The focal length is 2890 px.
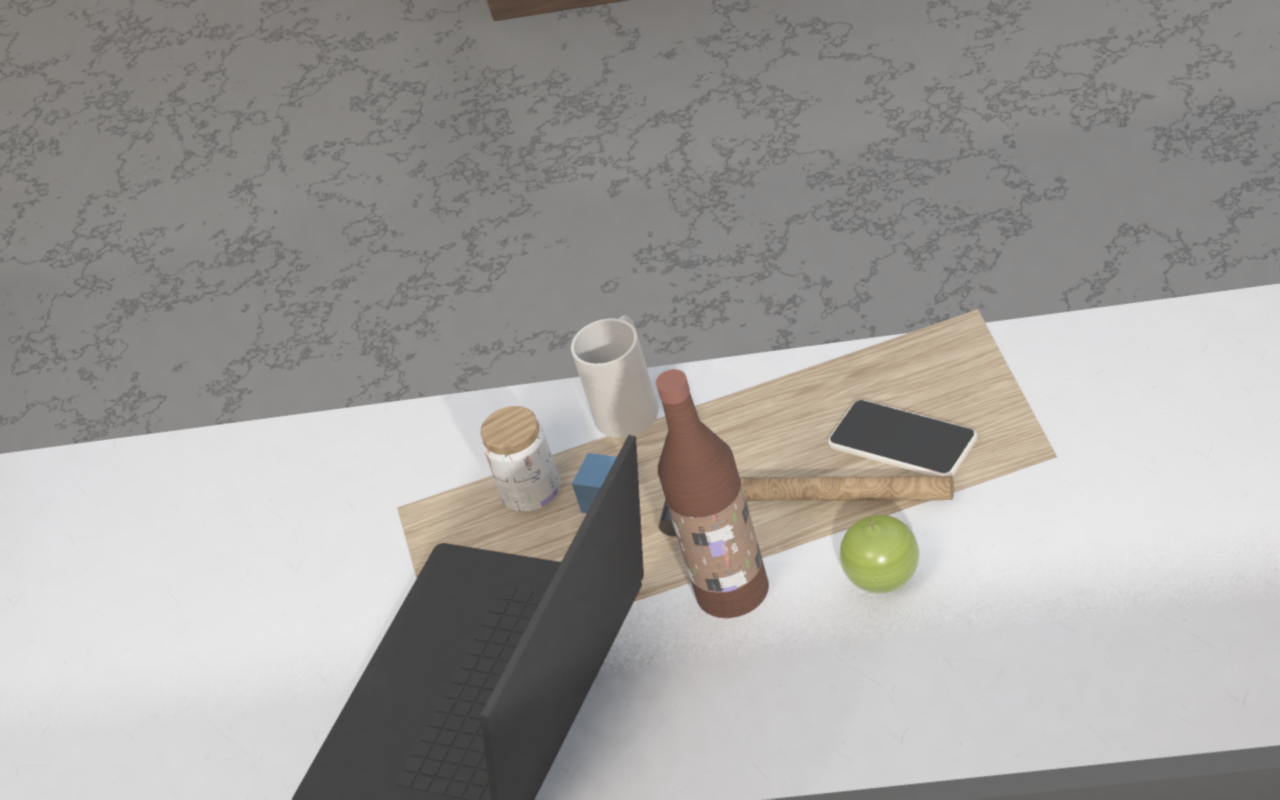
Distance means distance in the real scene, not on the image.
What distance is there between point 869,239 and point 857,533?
4.659 ft

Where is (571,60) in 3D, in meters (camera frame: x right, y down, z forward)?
(-0.111, -0.551, 4.695)

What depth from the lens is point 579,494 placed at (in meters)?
3.040

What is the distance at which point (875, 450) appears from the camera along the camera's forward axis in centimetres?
302.2

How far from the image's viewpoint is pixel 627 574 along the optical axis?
290.4 centimetres

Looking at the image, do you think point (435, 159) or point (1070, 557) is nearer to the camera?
point (1070, 557)

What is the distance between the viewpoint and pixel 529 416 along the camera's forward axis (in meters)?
3.034

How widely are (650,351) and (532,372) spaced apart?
17.5 cm

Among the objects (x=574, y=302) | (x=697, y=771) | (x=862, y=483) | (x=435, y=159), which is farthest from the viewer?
(x=435, y=159)

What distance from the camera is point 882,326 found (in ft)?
13.412

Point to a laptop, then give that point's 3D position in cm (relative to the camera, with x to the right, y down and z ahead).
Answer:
(465,652), at (-17.7, 25.7, 293.9)

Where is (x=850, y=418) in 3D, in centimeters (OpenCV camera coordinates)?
(22.3, 2.0, 306.4)

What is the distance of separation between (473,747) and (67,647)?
1.689 ft

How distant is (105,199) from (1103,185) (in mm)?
1622

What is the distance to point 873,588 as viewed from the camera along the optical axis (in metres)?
2.859

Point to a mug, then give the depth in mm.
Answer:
[615,377], 3069 mm

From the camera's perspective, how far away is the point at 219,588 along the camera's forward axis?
3.101 m

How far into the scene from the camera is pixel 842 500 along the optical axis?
2.988 meters
